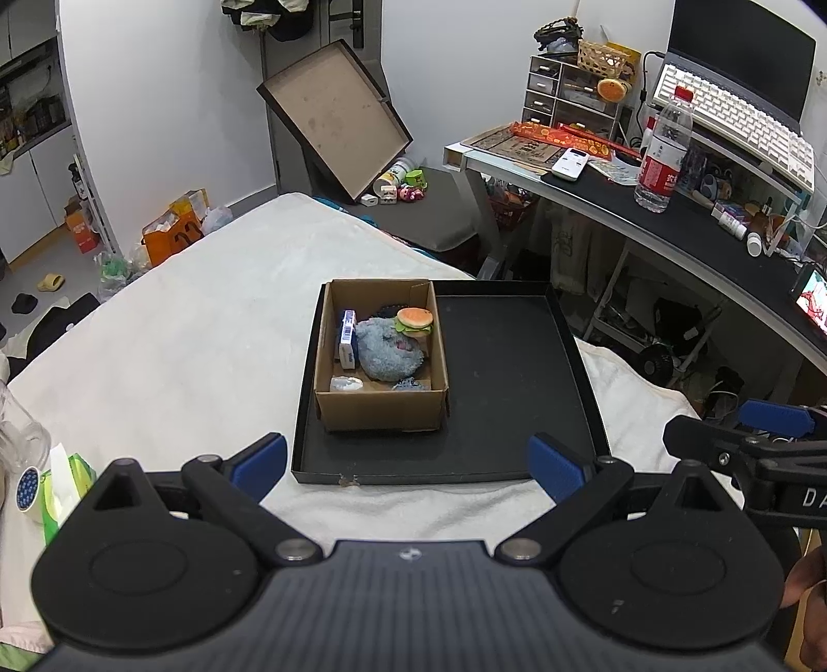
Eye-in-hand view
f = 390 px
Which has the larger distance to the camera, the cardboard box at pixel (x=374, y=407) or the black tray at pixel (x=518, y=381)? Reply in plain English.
Between the cardboard box at pixel (x=374, y=407) and the black tray at pixel (x=518, y=381), the greater distance from the camera belongs to the black tray.
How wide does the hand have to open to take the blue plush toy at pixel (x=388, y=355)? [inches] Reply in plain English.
The physical width of the blue plush toy at pixel (x=388, y=355) comes out to 3.0 inches.
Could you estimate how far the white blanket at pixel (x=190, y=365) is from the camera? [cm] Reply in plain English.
The white blanket at pixel (x=190, y=365) appears at a camera distance of 56.4 centimeters.
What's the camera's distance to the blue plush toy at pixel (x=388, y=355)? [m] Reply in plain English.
The range from the camera to the blue plush toy at pixel (x=388, y=355) is 0.506 meters.
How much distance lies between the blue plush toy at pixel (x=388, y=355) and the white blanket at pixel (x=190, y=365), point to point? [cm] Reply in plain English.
In the real scene, the blue plush toy at pixel (x=388, y=355) and the white blanket at pixel (x=190, y=365) are separated by 34.0 centimeters, point to point.
